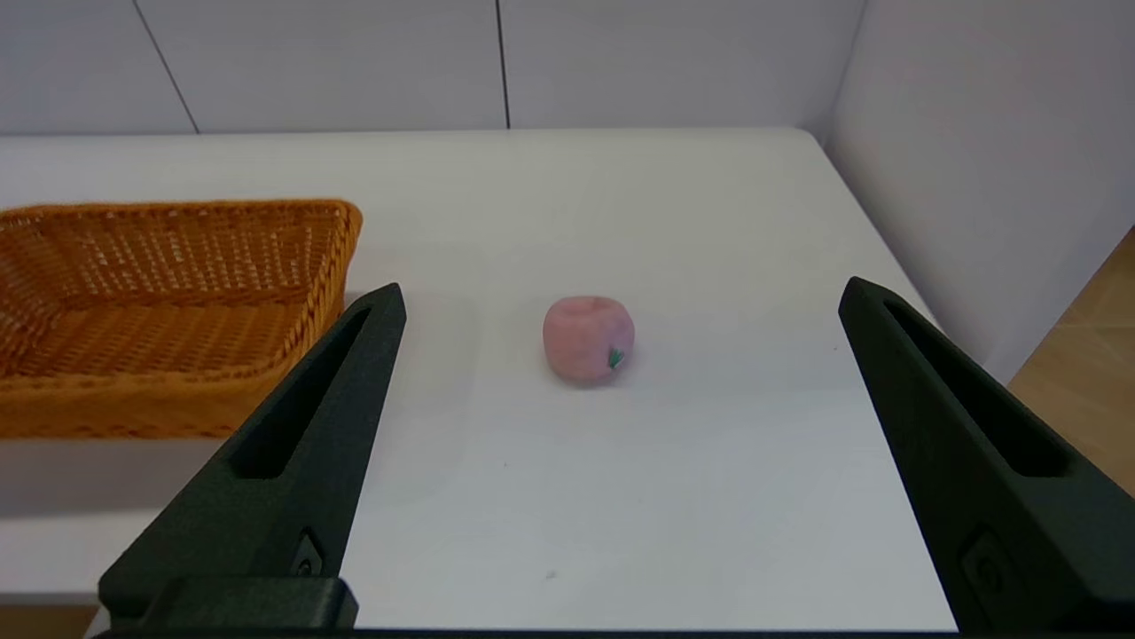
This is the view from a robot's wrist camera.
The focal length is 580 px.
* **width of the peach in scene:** 60 mm
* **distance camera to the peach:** 369 mm
